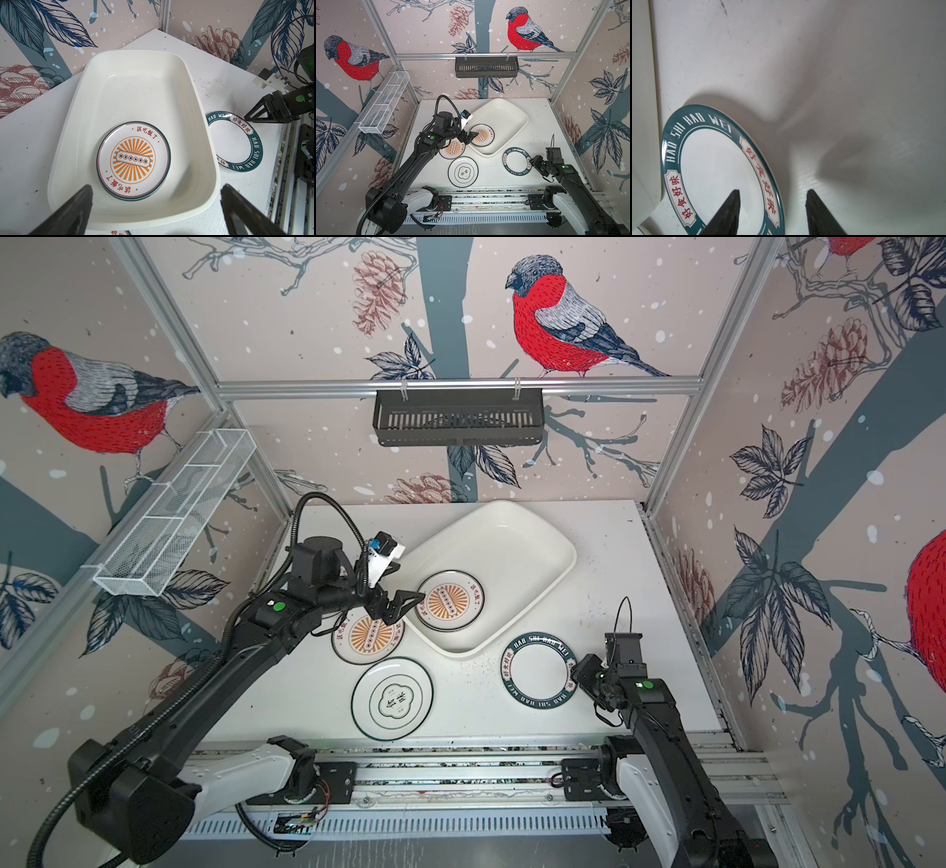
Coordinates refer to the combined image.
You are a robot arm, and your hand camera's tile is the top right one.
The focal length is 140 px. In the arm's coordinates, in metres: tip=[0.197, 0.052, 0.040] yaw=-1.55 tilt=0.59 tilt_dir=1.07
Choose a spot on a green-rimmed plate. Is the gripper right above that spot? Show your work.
Green-rimmed plate: pixel (714, 167)
Where the gripper would land: (786, 176)
Error right in the picture ≈ -0.085 m
Error up in the picture ≈ -0.011 m, after correcting for the viewing angle (in raw pixels, the point is above the landing spot)
Picture right, in the arm's axes = (cos(yaw), sin(yaw)) = (cos(-1.55), sin(-1.55)) = (0.021, -1.000)
Picture up, in the arm's axes = (-sin(yaw), cos(yaw)) = (1.000, 0.021)
Move = error right × picture right + error up × picture up = -0.085 × (0.021, -1.000) + (-0.011) × (1.000, 0.021) = (-0.013, 0.085) m
Goal = tip + move = (0.197, 0.052) + (-0.013, 0.085) = (0.184, 0.137) m
Distance to move = √((-0.013)² + 0.085²) = 0.086 m
Lined up (within 0.02 m)? 0.086 ≥ 0.02, so no
